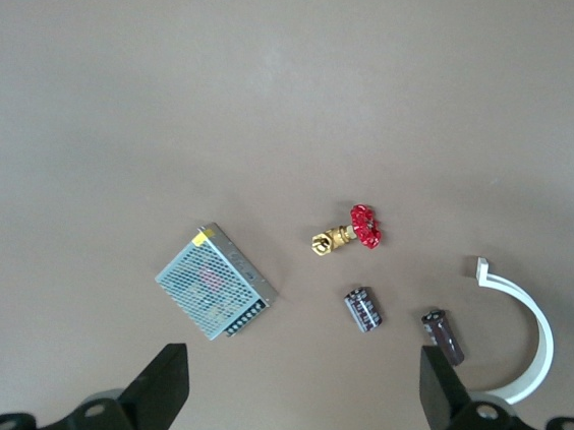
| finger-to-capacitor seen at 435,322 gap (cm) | 32 |
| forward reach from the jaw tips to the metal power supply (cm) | 32 |
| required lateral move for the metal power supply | left |
